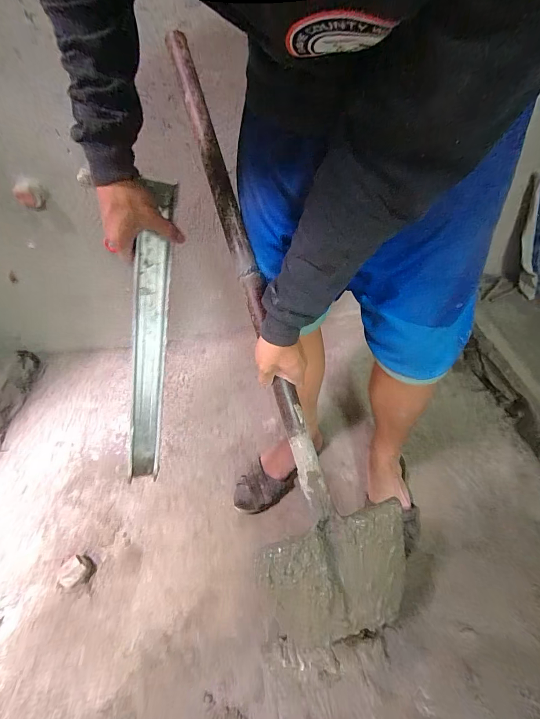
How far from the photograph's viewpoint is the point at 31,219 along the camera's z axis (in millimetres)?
913

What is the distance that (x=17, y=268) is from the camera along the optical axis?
993mm

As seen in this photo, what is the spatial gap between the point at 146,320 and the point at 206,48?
0.62 m

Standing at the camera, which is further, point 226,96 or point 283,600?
point 226,96

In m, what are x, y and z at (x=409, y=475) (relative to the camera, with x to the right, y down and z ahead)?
(0.340, 0.283, 0.800)

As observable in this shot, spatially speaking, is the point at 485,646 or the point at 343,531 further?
the point at 485,646

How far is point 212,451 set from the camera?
908 mm

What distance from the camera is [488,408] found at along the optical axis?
91.9 cm

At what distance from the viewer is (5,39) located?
659 mm

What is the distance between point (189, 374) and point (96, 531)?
1.669ft

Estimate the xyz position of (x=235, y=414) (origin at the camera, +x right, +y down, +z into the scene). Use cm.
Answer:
(-10.4, 16.6, 99.4)

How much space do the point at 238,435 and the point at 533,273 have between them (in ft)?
3.50

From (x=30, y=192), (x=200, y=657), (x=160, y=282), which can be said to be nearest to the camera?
(x=160, y=282)

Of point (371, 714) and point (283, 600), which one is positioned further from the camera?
point (371, 714)

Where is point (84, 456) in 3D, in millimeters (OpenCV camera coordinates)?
(-525, 275, 931)

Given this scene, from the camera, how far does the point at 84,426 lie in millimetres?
1006

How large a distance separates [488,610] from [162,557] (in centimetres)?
66.2

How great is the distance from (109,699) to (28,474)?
58.0 centimetres

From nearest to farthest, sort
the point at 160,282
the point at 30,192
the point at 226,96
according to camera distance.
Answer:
the point at 160,282 < the point at 226,96 < the point at 30,192

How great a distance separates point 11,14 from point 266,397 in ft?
3.28

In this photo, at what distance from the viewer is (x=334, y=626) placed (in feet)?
1.65

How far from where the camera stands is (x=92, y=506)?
0.83 meters

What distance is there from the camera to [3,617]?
0.69m
